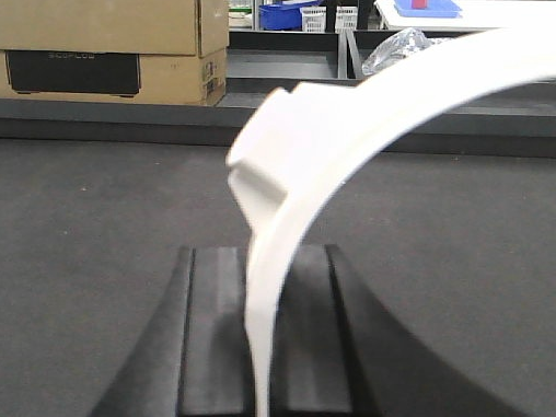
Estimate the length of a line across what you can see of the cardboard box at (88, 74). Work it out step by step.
Physical size ≈ 8.6 cm
Opposite edges: (88, 53), (88, 101)
Size in the image = 101 - 53 = 48 px
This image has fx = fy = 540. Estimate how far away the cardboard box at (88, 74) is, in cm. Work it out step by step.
Distance = focal length * physical size / size in the image = 540 * 8.6 / 48 = 96.8 cm
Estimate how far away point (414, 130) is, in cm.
90.4
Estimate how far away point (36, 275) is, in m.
0.649
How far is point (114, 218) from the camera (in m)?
0.757
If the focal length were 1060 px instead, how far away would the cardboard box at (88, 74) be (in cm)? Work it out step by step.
Distance = focal length * physical size / size in the image = 1060 * 8.6 / 48 = 189.9 cm
